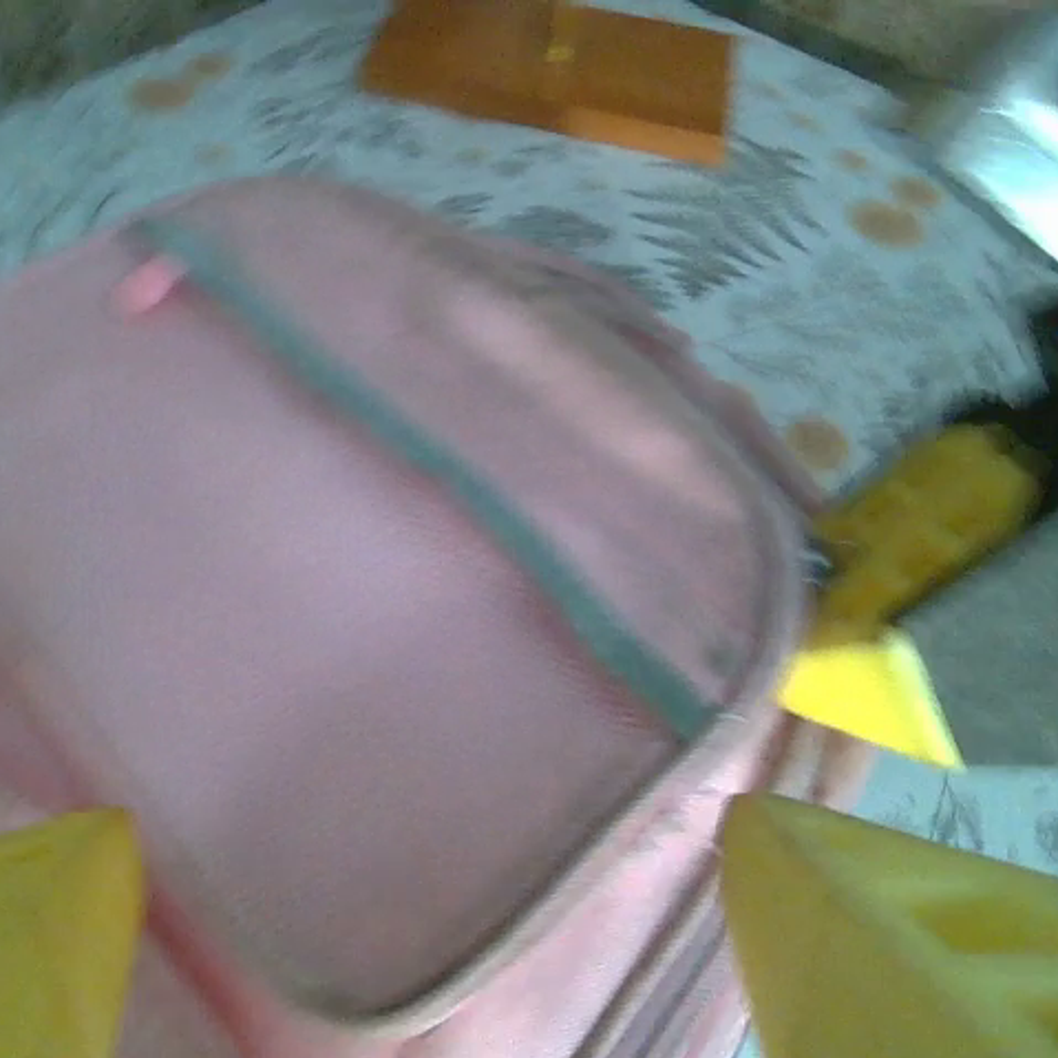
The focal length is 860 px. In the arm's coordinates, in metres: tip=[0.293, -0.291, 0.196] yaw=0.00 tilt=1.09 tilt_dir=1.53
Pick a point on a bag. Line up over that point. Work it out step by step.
Bag: pixel (350, 546)
Going straight down, the gripper lands at: (403, 960)
Offset right in the image: about -0.011 m
Offset up in the image: about 0.081 m
Image right, in the arm's axes = (cos(yaw), sin(yaw)) = (cos(0.00), sin(0.00)) = (1.000, 0.000)
Image up, in the arm's axes = (-sin(yaw), cos(yaw)) = (0.000, 1.000)
Move = offset right * image right + offset up * image up = -0.011 * (1.000, 0.000) + 0.081 * (0.000, 1.000) = (-0.011, 0.081) m
New position = tip + move = (0.293, -0.291) + (-0.011, 0.081) = (0.282, -0.210) m
Distance to move = sqrt((-0.011)^2 + 0.081^2) = 0.082 m
Lined up before moving (within 0.02 m)? 0.082 >= 0.02, so no
